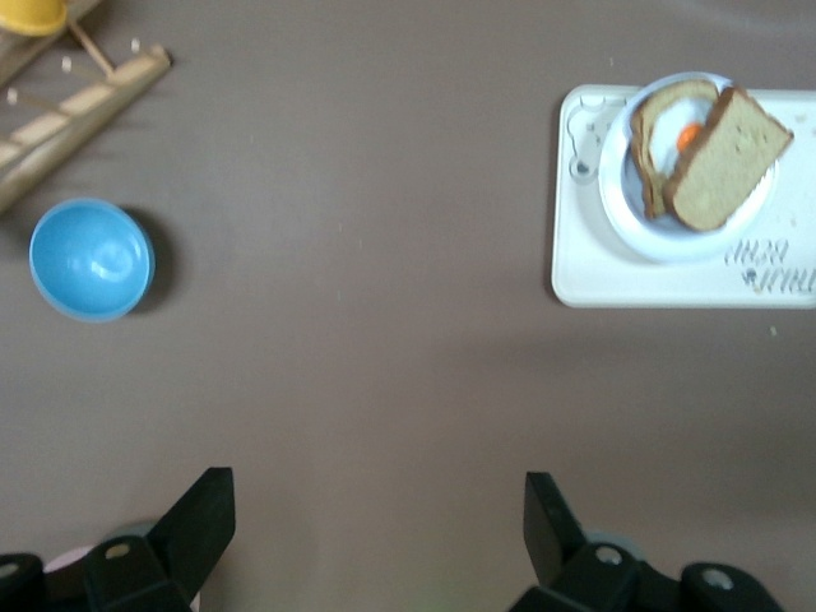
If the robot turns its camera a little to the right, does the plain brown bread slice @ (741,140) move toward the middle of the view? Yes
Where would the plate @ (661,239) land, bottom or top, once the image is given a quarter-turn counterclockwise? Top
